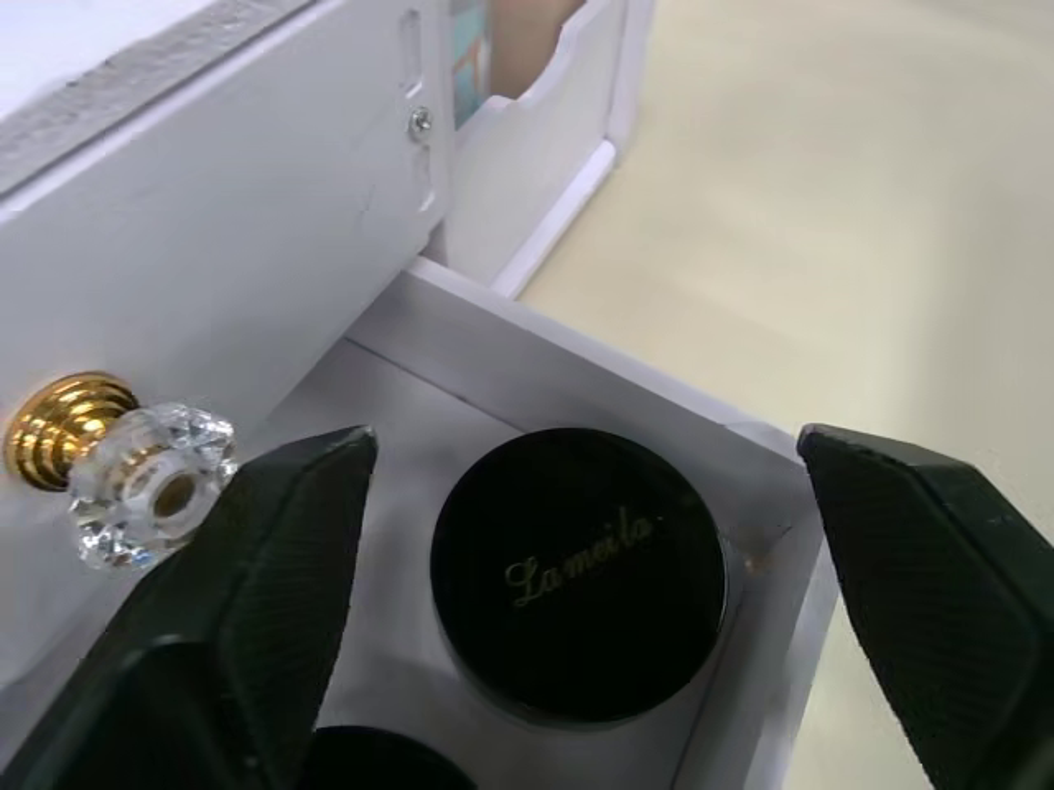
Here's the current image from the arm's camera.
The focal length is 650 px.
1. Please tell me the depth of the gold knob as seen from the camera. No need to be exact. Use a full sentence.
The depth of the gold knob is 3 inches.
